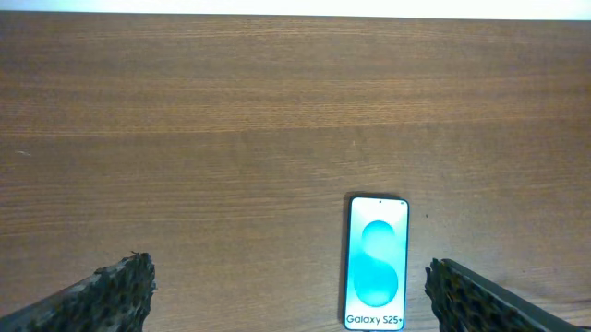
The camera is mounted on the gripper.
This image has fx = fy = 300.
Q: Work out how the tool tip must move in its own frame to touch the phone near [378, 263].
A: right by 10.0 cm; down by 19.4 cm; forward by 20.5 cm
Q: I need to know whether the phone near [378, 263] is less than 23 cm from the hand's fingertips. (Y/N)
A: N
